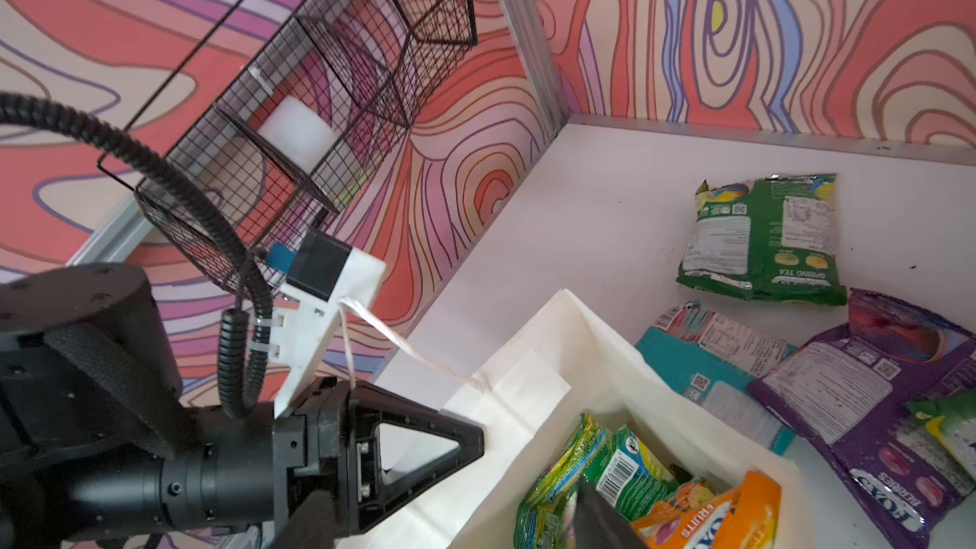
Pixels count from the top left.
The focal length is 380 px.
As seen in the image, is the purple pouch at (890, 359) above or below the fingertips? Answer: above
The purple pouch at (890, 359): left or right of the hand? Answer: right
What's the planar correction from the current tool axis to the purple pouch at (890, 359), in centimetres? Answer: 33.3 to the right, 8.5 down
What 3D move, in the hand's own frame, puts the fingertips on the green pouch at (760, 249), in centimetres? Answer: 31.7 to the right, 5.1 down, 31.2 forward
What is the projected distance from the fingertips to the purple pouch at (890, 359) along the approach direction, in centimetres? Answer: 18.1
